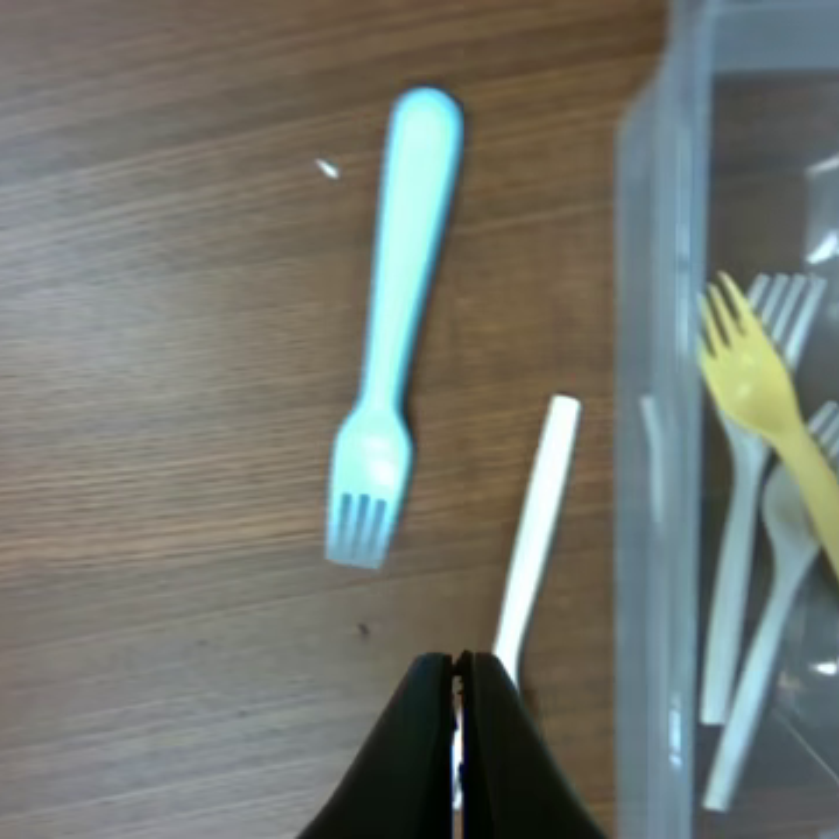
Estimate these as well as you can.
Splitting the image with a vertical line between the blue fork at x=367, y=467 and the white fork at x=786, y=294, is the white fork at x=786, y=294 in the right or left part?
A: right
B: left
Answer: A
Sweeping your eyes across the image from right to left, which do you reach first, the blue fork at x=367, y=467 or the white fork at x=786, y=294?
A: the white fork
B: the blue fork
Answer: A
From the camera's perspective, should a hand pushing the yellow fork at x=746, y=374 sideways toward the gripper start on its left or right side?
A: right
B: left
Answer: A
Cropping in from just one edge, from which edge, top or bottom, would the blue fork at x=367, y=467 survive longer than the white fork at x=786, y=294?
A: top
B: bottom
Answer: A
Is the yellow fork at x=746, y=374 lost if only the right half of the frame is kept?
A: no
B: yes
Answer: A
